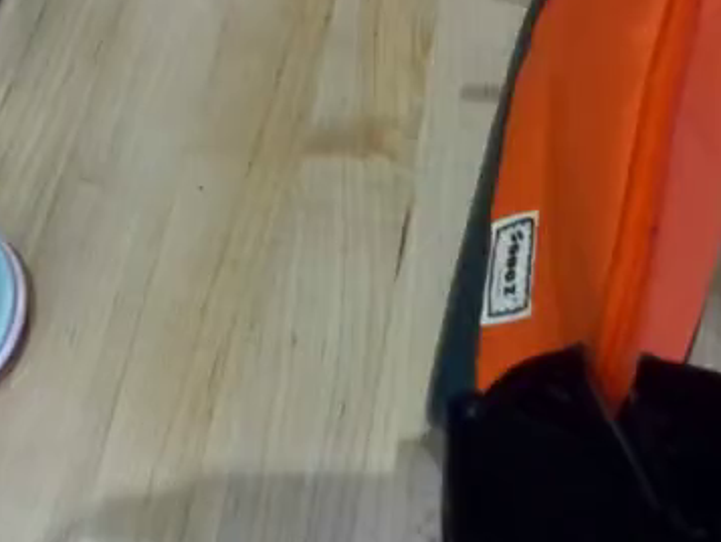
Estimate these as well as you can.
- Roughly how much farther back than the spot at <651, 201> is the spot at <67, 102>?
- The depth gap between the spot at <651, 201> and the farther spot at <67, 102> is 0.139 m.
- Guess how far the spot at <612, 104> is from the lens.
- In camera coordinates, the spot at <612, 104> has a depth of 0.194 m.
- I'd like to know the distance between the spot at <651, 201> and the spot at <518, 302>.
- A string stretched from the spot at <651, 201> to the spot at <518, 302> would measure 0.046 m.
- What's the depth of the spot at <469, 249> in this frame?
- From the viewpoint of this photo, the spot at <469, 249> is 0.288 m away.
